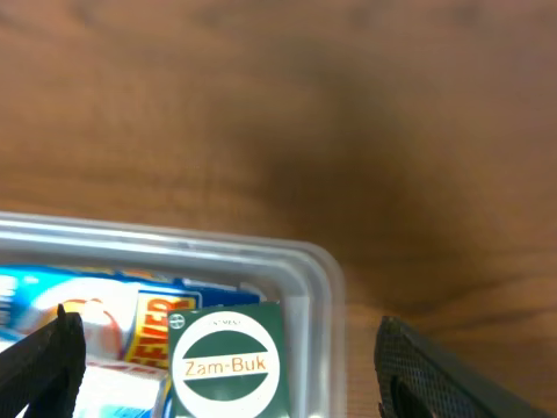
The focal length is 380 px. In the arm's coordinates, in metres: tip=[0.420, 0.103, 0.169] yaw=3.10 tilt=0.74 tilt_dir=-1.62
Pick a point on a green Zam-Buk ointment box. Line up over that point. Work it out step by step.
Green Zam-Buk ointment box: at (226, 338)
Where the gripper would land: (229, 336)
Error right in the picture ≈ -0.001 m
Error up in the picture ≈ -0.001 m
Picture right, in the arm's axes = (cos(yaw), sin(yaw)) = (cos(3.10), sin(3.10)) = (-0.999, 0.042)
Picture up, in the arm's axes = (-sin(yaw), cos(yaw)) = (-0.042, -0.999)
Move = error right × picture right + error up × picture up = -0.001 × (-0.999, 0.042) + (-0.001) × (-0.042, -0.999) = (0.001, 0.001) m
New position = tip + move = (0.420, 0.103) + (0.001, 0.001) = (0.421, 0.104) m
Length of the move = √(0.001² + 0.001²) = 0.001 m
Already lined up (within 0.02 m)? 0.001 < 0.02, so yes
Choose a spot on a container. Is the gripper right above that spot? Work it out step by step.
Container: at (286, 268)
Where the gripper would land: (229, 336)
Error right in the picture ≈ 0.031 m
Error up in the picture ≈ 0.035 m
Picture right, in the arm's axes = (cos(yaw), sin(yaw)) = (cos(3.10), sin(3.10)) = (-0.999, 0.042)
Picture up, in the arm's axes = (-sin(yaw), cos(yaw)) = (-0.042, -0.999)
Move = error right × picture right + error up × picture up = 0.031 × (-0.999, 0.042) + 0.035 × (-0.042, -0.999) = (-0.032, -0.034) m
New position = tip + move = (0.420, 0.103) + (-0.032, -0.034) = (0.388, 0.069) m
Length of the move = √((-0.032)² + (-0.034)²) = 0.047 m
Lined up (within 0.02 m)? 0.047 ≥ 0.02, so no
